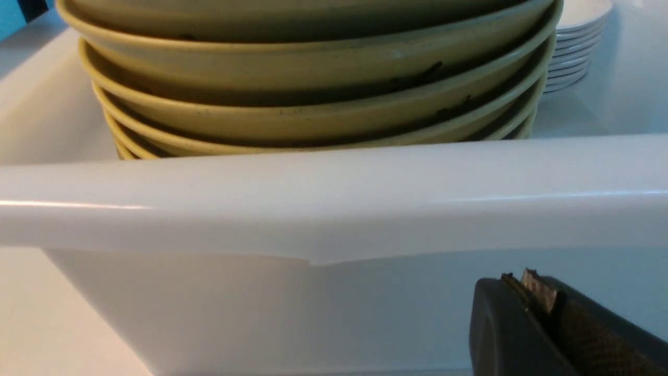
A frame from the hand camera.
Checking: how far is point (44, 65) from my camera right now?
19.4 cm

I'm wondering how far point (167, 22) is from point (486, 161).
9.4 cm

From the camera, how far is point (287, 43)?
13.2 cm

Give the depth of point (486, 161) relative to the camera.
11.0 cm

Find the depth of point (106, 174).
11.9 cm

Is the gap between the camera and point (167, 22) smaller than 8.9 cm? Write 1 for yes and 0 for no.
0

